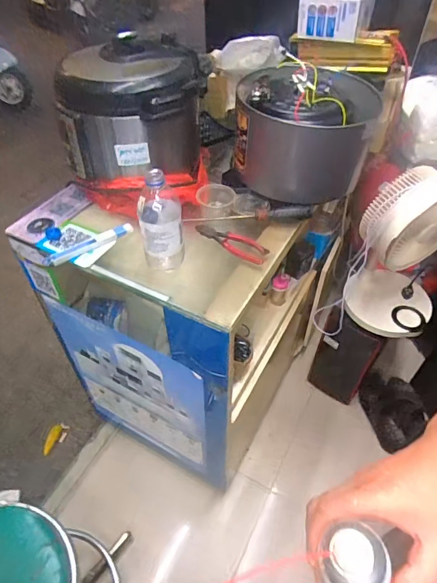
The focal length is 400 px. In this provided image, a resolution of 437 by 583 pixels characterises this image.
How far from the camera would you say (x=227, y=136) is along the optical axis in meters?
1.10

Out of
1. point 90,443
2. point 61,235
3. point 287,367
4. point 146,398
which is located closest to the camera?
point 61,235

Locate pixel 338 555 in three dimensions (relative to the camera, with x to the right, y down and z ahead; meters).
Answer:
(0.087, 0.192, 0.289)

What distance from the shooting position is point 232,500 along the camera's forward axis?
1292 millimetres

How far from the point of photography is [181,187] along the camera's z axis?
0.81 meters

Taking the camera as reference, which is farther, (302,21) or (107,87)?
(302,21)

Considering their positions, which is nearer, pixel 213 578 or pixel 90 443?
pixel 213 578

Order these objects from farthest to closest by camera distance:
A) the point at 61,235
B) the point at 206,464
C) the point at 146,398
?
the point at 206,464, the point at 146,398, the point at 61,235

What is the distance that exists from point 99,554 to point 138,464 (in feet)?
1.12

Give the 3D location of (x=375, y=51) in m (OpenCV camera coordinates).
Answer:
(0.396, -0.604, 0.998)

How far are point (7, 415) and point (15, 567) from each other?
113.2 centimetres

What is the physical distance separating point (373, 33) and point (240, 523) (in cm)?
144.2

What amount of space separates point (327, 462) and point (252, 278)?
3.450 ft

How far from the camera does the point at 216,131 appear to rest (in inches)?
44.24

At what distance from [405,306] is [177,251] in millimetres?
876

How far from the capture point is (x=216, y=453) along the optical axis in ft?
3.75

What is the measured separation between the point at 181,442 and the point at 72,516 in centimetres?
50.3

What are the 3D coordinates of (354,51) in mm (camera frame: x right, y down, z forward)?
(343, -604, 999)

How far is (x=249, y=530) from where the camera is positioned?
4.137 ft

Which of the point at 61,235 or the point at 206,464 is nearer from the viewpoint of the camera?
the point at 61,235

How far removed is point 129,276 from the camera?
829 mm

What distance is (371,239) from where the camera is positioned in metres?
1.05

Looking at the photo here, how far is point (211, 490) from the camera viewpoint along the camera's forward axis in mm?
1288
